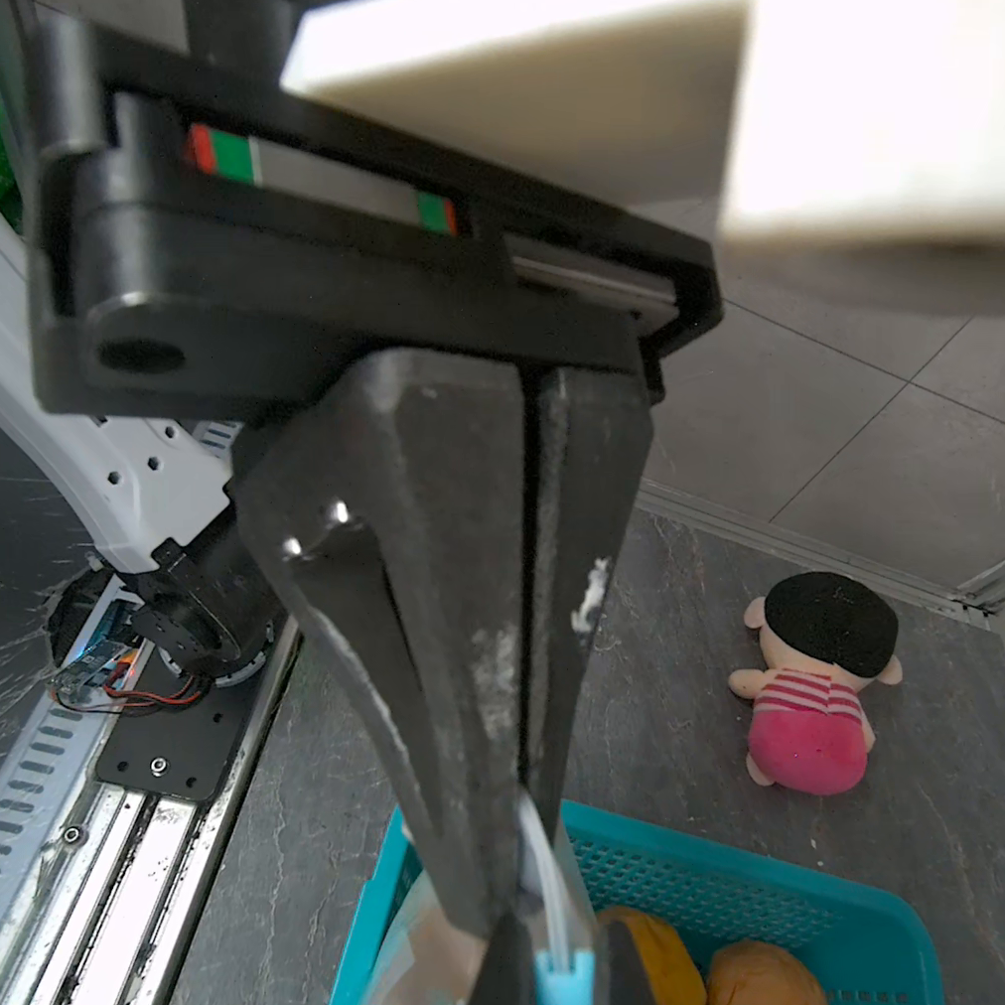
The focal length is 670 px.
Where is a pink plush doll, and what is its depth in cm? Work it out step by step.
Position in the image: (830, 627)
Endpoints: (787, 787), (840, 575)
Size in the image = √((840 - 787)² + (787 - 575)²) = 219 px
Real size ≈ 17.3 cm
Distance = focal length · real size / size in the image = 670 · 17.3 / 219 = 52.9 cm
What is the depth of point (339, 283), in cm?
8.0
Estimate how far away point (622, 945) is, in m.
0.086
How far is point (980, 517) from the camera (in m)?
0.724
